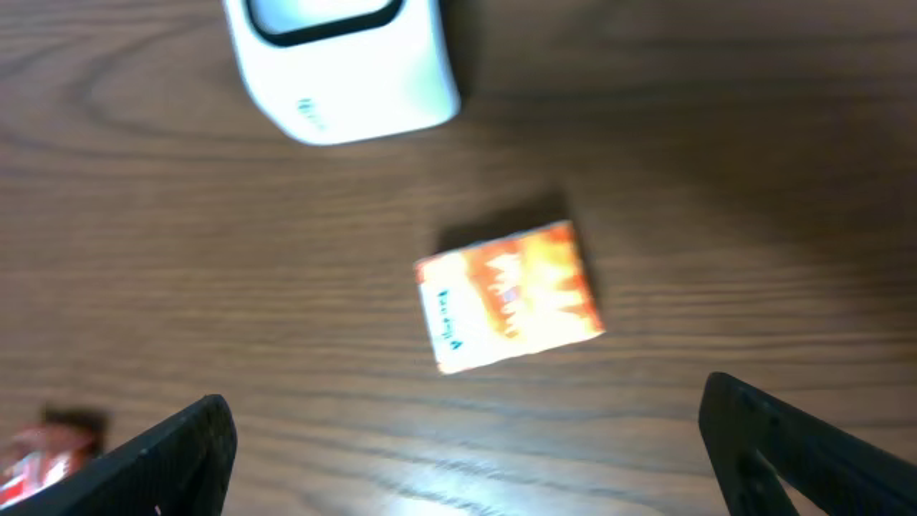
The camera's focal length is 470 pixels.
Operator: Let's figure out how wide the orange snack packet is. In inches, please. No need to be exact. Digits only.
Robot: 2
Operator: Report the depth value at the orange snack packet. In inches, please. No need to be exact. Digits only.
Robot: 8
Operator: Guess the length of the orange snack packet. In inches, please. No need to be exact. Digits only.
Robot: 3
